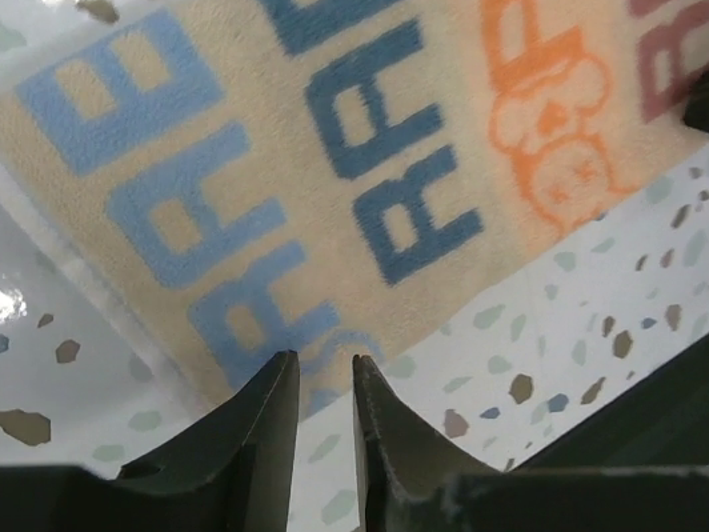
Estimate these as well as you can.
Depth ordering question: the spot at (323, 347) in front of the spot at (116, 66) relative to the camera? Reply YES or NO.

NO

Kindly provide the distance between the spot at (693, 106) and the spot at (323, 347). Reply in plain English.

The Euclidean distance from the spot at (693, 106) to the spot at (323, 347) measures 16.5cm.

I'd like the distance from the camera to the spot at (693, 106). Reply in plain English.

The photo places the spot at (693, 106) at a depth of 19.6cm.

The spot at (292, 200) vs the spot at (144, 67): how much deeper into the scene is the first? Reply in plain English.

The spot at (292, 200) is farther from the camera than the spot at (144, 67) by 2.5cm.

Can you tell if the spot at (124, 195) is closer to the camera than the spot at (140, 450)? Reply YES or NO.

YES

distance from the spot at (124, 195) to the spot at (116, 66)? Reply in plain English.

The 3D distance between the spot at (124, 195) and the spot at (116, 66) comes to 3.3cm.

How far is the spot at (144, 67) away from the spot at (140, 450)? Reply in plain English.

The distance of the spot at (144, 67) from the spot at (140, 450) is about 12.8cm.

